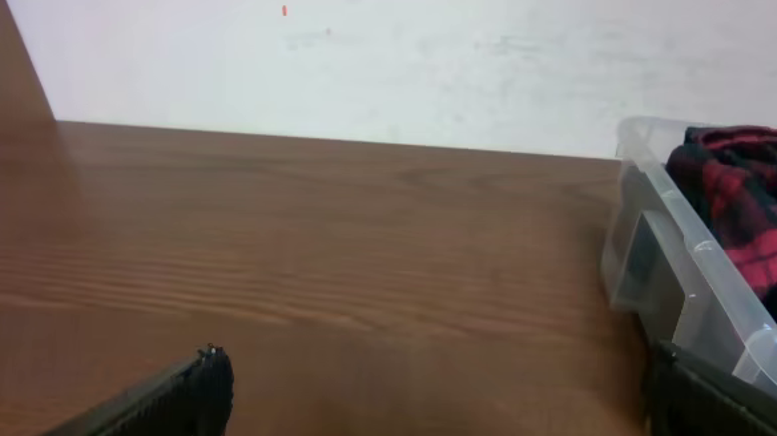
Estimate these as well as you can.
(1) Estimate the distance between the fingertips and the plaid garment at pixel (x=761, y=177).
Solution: 10.2 inches
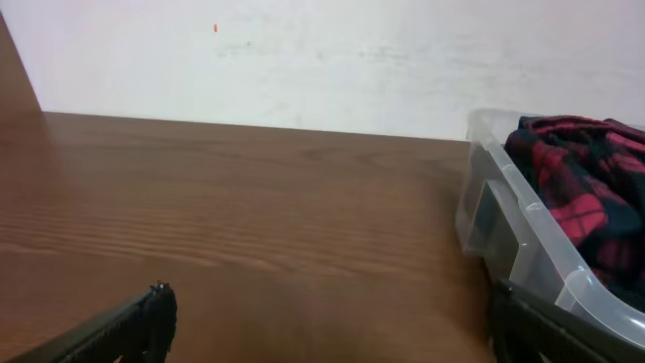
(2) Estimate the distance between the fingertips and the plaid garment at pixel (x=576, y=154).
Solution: 10.4 inches
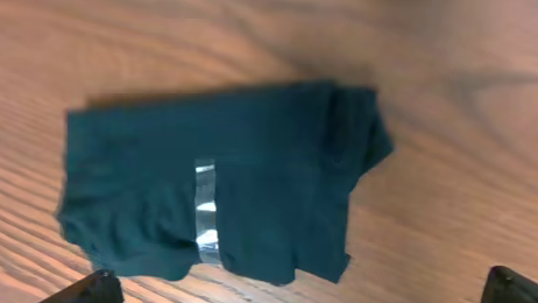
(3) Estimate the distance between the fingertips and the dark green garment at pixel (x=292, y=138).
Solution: 7.4 inches
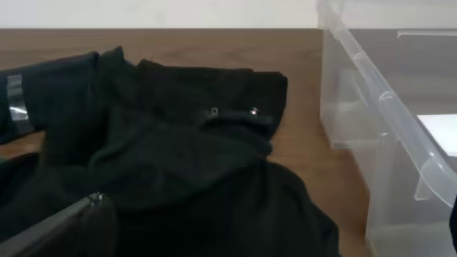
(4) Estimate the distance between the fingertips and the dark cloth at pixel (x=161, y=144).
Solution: 7.2 inches
